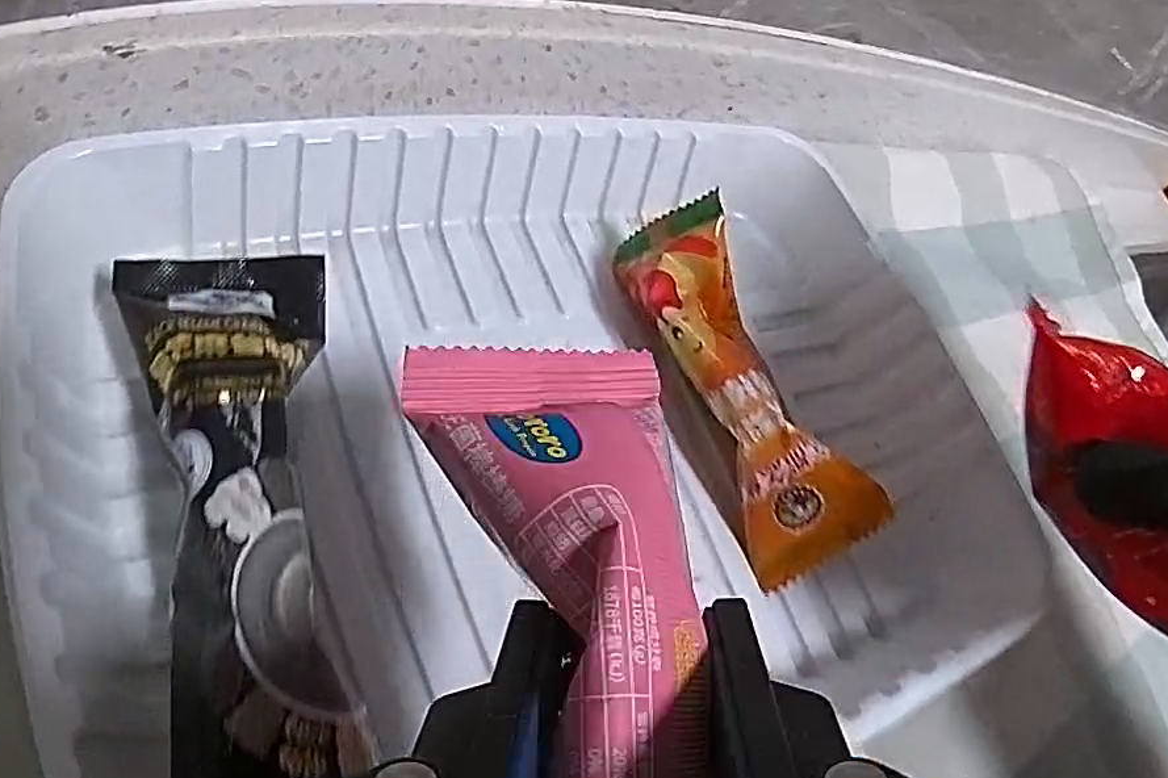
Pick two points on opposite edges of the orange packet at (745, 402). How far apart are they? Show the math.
Actual span ≈ 11.3 cm
Opposite edges: (645, 224), (833, 557)
Span in the image = sqrt((833 - 645)^2 + (557 - 224)^2) = 382 px
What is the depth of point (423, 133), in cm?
21.5
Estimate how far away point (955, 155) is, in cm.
39.0
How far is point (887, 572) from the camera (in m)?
0.248
